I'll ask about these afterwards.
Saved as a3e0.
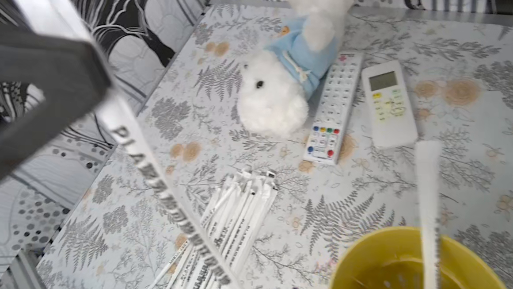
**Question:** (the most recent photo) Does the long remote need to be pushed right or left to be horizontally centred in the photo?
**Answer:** left

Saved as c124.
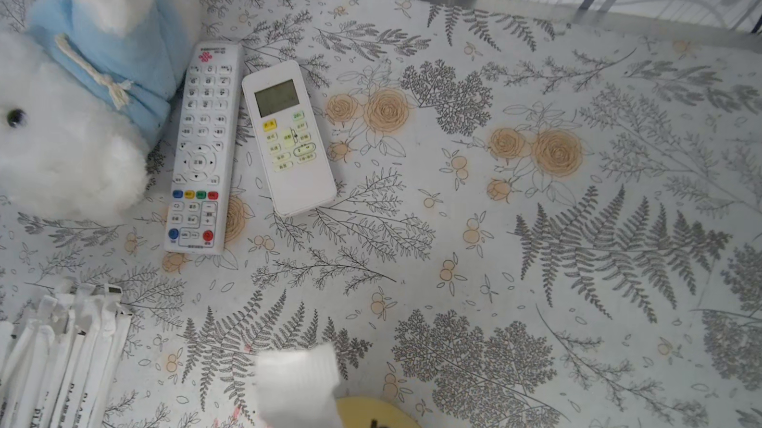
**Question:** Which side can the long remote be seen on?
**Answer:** left

